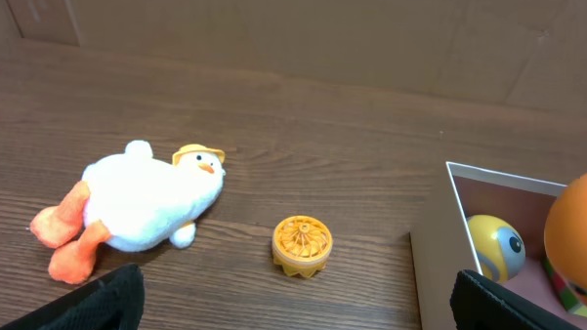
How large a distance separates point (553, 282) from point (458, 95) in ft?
1.31

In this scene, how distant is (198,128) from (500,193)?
35.4 centimetres

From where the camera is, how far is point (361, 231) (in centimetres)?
31.6

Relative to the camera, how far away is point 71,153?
361 millimetres

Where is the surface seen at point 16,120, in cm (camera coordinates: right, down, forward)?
(-34.6, -5.6, 40.0)

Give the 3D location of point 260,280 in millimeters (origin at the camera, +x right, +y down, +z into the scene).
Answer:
(-27, 96, 262)

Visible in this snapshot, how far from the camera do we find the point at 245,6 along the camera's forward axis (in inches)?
20.78

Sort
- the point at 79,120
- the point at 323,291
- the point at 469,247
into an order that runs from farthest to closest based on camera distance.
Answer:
1. the point at 79,120
2. the point at 323,291
3. the point at 469,247

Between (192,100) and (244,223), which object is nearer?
(244,223)

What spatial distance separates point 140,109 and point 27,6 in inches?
13.04

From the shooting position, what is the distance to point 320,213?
0.33 metres

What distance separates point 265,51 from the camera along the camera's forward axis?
0.57 meters

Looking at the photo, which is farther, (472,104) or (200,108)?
(472,104)

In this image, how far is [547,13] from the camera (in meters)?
0.50

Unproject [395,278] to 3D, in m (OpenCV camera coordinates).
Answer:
(0.090, 0.101, 0.278)

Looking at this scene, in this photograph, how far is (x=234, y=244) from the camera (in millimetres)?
288

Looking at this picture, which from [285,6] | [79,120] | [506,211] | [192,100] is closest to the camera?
[506,211]

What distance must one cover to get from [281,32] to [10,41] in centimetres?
49.3

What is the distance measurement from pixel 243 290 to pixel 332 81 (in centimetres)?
44.4

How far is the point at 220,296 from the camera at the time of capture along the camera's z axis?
24.8 centimetres

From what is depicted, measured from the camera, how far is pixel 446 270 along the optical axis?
0.722 feet

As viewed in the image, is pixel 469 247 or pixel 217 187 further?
pixel 217 187

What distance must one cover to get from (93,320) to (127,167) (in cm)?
19.7
